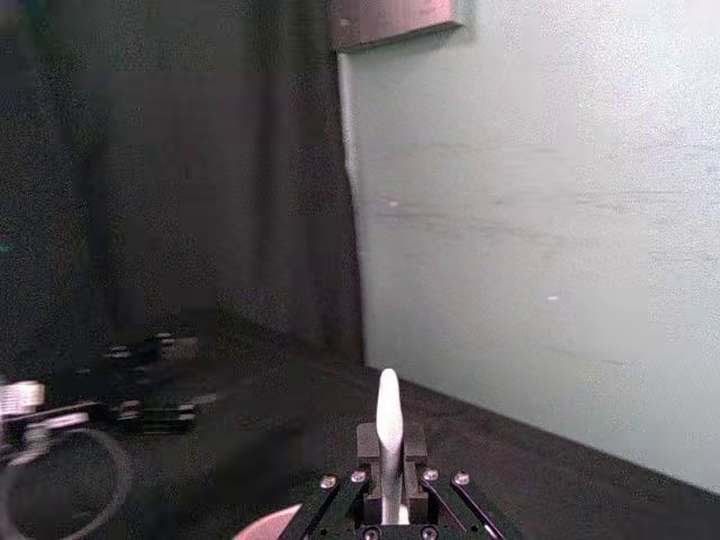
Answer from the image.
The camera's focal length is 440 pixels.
Estimate depth: pixel <305, 95>.
843 mm
Estimate depth: pixel <198, 233>.
833 mm
Estimate depth: pixel <321, 366>.
620 mm
